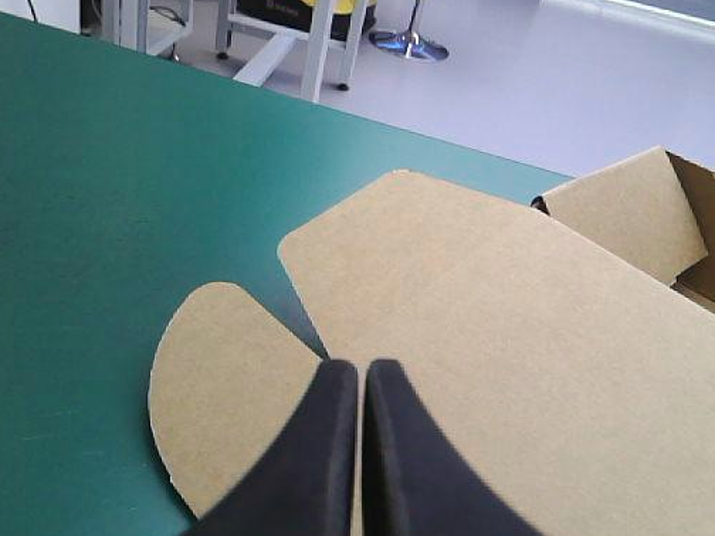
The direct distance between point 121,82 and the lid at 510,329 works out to 0.522 m.
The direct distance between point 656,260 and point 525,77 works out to 2.324 m.
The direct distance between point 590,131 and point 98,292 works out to 2.199 m.
